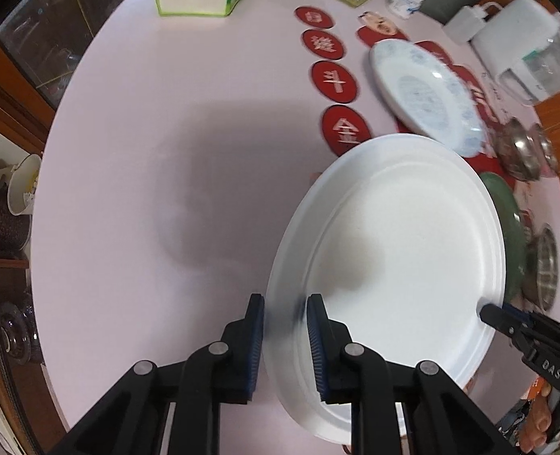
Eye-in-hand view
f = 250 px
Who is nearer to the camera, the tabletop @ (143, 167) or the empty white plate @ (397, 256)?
empty white plate
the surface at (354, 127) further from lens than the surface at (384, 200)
yes
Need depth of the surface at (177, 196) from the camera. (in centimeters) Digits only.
17.9
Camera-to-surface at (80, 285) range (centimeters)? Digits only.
15.2
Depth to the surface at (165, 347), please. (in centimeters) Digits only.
15.9
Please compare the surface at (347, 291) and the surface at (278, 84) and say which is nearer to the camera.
surface at (347, 291)
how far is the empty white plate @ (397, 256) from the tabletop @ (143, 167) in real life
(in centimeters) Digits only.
20.2
